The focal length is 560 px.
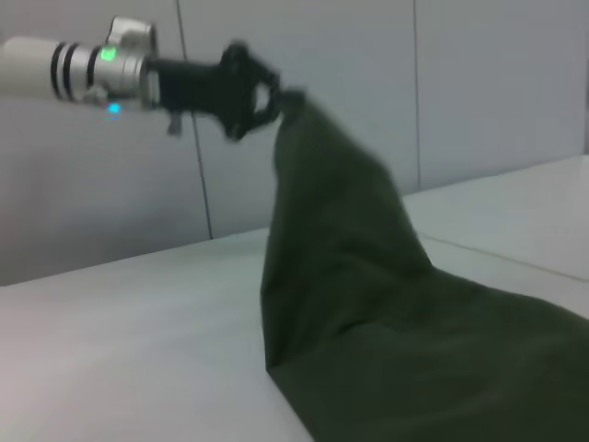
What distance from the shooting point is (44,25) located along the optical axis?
714 mm

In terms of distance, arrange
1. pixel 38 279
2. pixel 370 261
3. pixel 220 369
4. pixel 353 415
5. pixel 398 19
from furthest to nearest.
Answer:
pixel 398 19 > pixel 38 279 > pixel 370 261 > pixel 220 369 > pixel 353 415

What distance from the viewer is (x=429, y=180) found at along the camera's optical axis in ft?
3.388

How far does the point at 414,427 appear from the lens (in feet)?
1.088

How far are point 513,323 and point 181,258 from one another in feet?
1.425

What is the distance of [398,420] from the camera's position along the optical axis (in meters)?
0.340

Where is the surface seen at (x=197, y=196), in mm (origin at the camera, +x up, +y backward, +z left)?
(39, -848, 156)

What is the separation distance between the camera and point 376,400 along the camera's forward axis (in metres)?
0.363

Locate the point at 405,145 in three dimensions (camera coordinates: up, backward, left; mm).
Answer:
(137, -991, -187)

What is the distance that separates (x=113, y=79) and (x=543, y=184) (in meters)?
0.715

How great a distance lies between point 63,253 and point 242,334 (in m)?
0.403

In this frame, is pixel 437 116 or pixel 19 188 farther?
pixel 437 116

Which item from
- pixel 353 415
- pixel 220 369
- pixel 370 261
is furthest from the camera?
pixel 370 261

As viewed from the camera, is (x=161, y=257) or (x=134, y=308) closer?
(x=134, y=308)

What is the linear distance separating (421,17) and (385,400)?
2.491ft

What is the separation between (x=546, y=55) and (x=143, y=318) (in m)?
0.911

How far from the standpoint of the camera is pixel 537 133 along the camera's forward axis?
3.640 feet

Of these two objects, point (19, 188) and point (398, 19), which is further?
point (398, 19)

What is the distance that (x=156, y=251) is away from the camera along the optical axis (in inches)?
30.61

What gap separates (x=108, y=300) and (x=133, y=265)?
12.4 centimetres

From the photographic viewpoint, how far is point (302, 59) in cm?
87.3

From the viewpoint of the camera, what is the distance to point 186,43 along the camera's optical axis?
79.4 centimetres

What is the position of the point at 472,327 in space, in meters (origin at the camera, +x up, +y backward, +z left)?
(-0.085, -0.453, -0.139)
